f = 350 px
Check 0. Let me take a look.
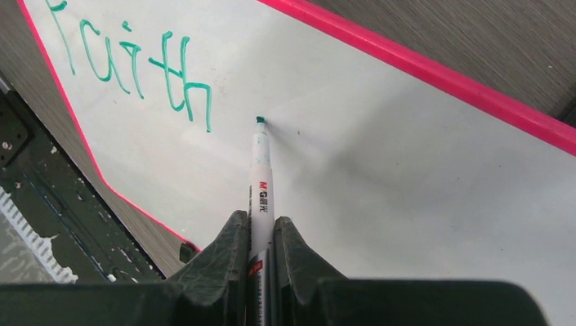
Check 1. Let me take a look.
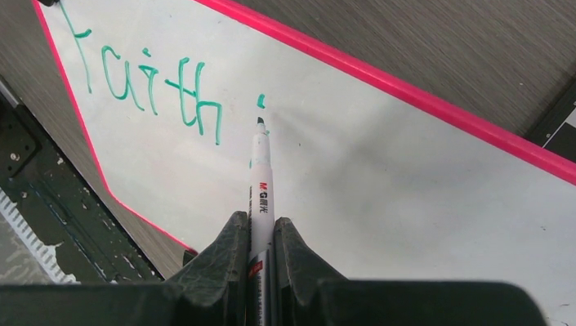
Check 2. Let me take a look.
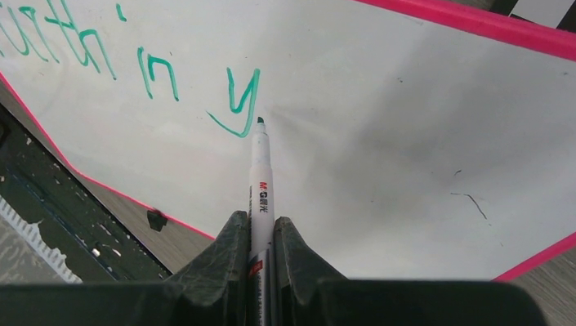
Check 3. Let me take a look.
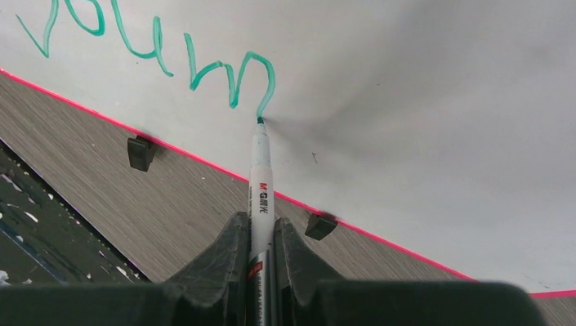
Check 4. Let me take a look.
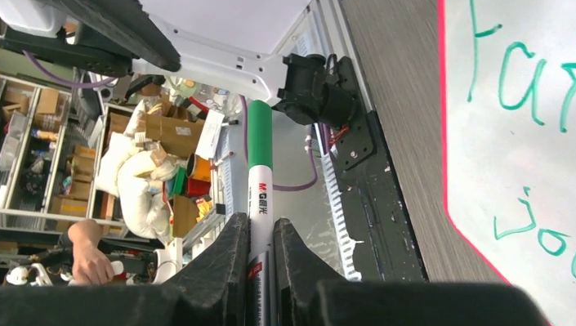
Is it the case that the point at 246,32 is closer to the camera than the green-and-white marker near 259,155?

No.

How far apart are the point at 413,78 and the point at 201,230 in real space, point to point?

69.5 cm or so.

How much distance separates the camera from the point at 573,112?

I'd say 18.2 cm.

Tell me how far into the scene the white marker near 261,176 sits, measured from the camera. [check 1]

Somewhere near 14.4 cm.

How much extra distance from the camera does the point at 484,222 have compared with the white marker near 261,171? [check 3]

By about 4.2 cm.

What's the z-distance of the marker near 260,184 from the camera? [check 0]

Approximately 14.6 cm.

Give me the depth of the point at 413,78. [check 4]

It's 50.3 cm away.

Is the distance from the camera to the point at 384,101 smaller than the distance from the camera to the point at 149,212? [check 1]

Yes.

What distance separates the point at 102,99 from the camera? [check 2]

About 25.7 cm.

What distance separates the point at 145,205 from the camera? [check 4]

Somewhere near 320.5 cm.

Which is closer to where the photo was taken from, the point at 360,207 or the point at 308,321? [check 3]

Going with the point at 308,321.

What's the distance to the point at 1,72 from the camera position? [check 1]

Its depth is about 47.5 cm.

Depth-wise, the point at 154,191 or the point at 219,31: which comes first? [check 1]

Should be the point at 219,31.

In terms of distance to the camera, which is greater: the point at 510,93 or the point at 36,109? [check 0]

The point at 36,109 is deeper.

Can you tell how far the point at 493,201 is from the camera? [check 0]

It's 14.3 cm away.

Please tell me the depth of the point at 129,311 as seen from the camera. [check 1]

Its depth is about 3.1 cm.

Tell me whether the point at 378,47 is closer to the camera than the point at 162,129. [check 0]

Yes.

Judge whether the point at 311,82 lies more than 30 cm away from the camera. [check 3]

No.

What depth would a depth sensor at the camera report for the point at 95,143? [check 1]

32.3 cm from the camera.

